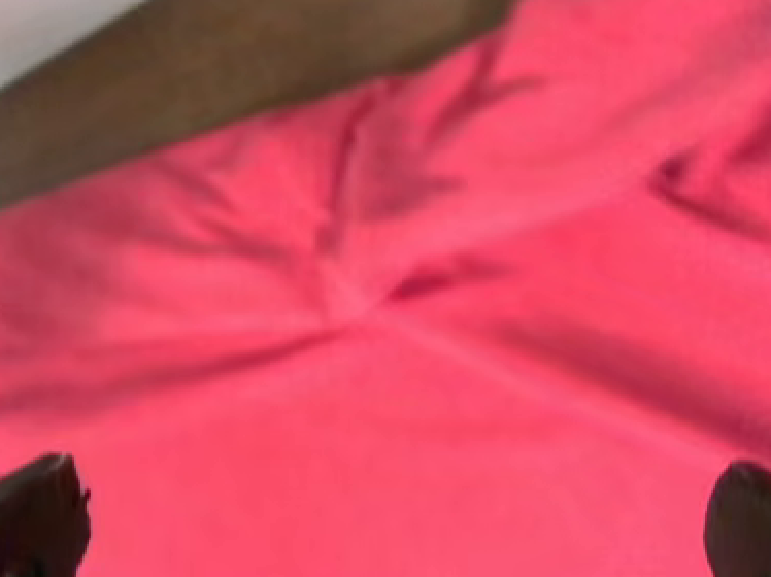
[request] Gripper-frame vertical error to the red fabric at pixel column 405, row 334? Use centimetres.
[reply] 6.2 cm down
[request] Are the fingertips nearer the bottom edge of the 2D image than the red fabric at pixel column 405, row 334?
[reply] Yes
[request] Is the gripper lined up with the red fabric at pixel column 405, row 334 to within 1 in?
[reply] No
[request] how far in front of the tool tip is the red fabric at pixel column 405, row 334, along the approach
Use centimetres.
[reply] About 14.1 cm
